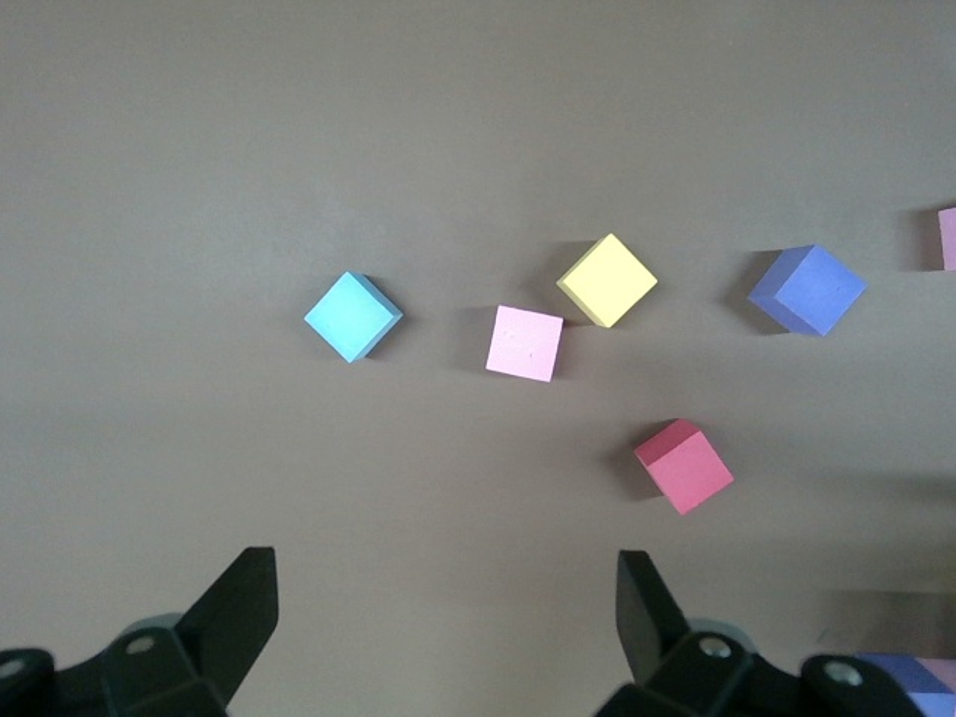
Input: How wide does the hand have to open to take the red-pink block located at 681,462 (cm)? Use a full sentence.
Output: In reality, the red-pink block located at 681,462 is 6.1cm wide.
Input: What would you say the width of the pink block located at 526,336 is (cm)? Use a full sentence.
Output: The estimated width of the pink block located at 526,336 is 5.9cm.
Input: Tell me how far into the scene the red-pink block located at 681,462 sits, measured from the camera. Give it in cm. Use a full sentence.
Output: Relative to the camera, the red-pink block located at 681,462 sits at a depth of 53.9cm.
Input: Find the distance between the yellow block located at 608,280 and the pink block located at 526,336. Give it in cm. Use a full sentence.
Output: Measured in 3D, the distance from the yellow block located at 608,280 to the pink block located at 526,336 is 8.9cm.
Input: Grasp planning: width of the yellow block located at 608,280 (cm)? Use a full sentence.
Output: To grasp the yellow block located at 608,280, the gripper must open about 6.6cm.
Input: Compute the depth of the pink block located at 526,336 in camera coordinates. Give it in cm. Use a full sentence.
Output: Relative to the camera, the pink block located at 526,336 sits at a depth of 52.8cm.
